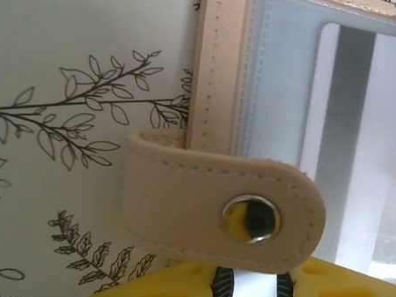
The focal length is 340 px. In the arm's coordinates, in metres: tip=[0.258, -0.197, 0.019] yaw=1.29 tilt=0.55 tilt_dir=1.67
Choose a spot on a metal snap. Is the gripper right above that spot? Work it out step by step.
Metal snap: pixel (252, 220)
Spot straight below the gripper: (246, 259)
Gap right in the picture ≈ -0.016 m
Gap up in the picture ≈ 0.030 m
Picture right, in the arm's axes = (cos(yaw), sin(yaw)) = (cos(1.29), sin(1.29)) = (0.277, 0.961)
Picture up, in the arm's axes = (-sin(yaw), cos(yaw)) = (-0.961, 0.277)
Move = gap right · picture right + gap up · picture up = -0.016 · (0.277, 0.961) + 0.030 · (-0.961, 0.277) = (-0.033, -0.007) m
Goal = tip + move = (0.258, -0.197) + (-0.033, -0.007) = (0.225, -0.204) m
Length of the move = √((-0.033)² + (-0.007)²) = 0.034 m
Lined up (within 0.02 m)? 0.034 ≥ 0.02, so no
